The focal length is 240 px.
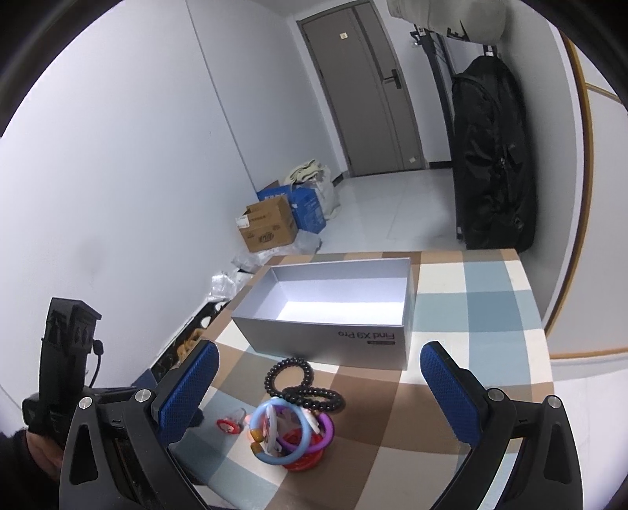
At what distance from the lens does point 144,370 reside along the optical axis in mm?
786

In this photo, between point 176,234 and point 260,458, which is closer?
point 260,458

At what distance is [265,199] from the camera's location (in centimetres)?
140.1

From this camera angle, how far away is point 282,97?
5.203 feet

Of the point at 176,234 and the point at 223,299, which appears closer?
the point at 176,234

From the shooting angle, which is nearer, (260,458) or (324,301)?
(260,458)

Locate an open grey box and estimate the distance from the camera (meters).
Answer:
[326, 337], 0.208 meters

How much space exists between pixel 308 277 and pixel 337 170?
2.443 m

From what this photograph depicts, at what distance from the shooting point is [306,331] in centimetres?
21.3

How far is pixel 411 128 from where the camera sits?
196.6cm

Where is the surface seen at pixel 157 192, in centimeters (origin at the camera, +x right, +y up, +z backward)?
(-72.3, 35.2, -85.3)

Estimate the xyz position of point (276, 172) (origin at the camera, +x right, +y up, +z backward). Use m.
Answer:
(-0.315, 0.704, -1.591)

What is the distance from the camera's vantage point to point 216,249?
1.173 m

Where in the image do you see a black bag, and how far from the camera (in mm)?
(491, 157), 317 mm

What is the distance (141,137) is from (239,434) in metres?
1.166

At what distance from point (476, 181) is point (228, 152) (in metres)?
1.274

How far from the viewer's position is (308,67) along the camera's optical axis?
1.851 metres

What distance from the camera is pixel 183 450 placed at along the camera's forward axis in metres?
0.173

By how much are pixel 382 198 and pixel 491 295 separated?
167.5 centimetres
